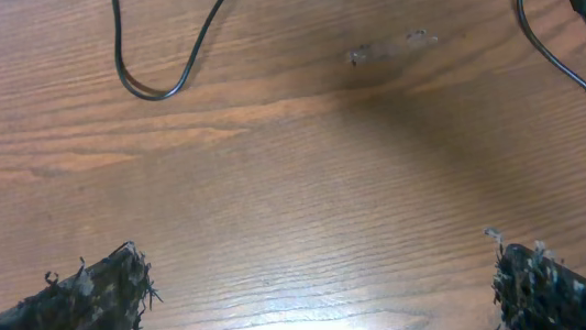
When you look at this photo, can you tell me which of the two, point column 325, row 284 or point column 17, row 119, is positioned farther away from the camera that took it?

Point column 17, row 119.

Can you tell if point column 336, row 121 is more than 10 centimetres away from the camera? (Y/N)

Y.

Where along the depth axis is point column 280, row 208, counting from the camera?

Approx. 30.5 centimetres.

